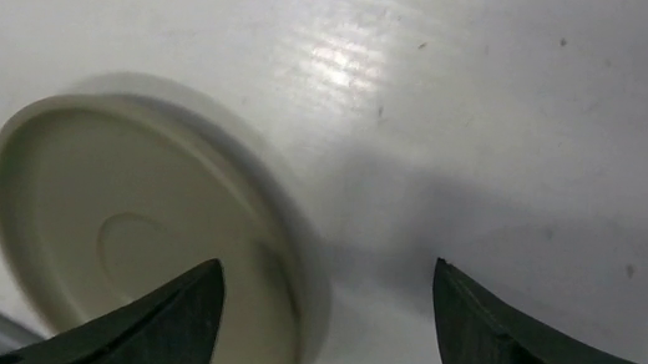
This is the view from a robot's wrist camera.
[request] How much left-right adjustment before the fingers are lined up with the plate near (135, 248)?
A: right 7.6 cm
B: left 7.6 cm
[reply] B
[request] How far in front of the end effector tip, along its axis, is the plate near (135, 248)?
A: 1.8 cm
B: 3.0 cm
[reply] B
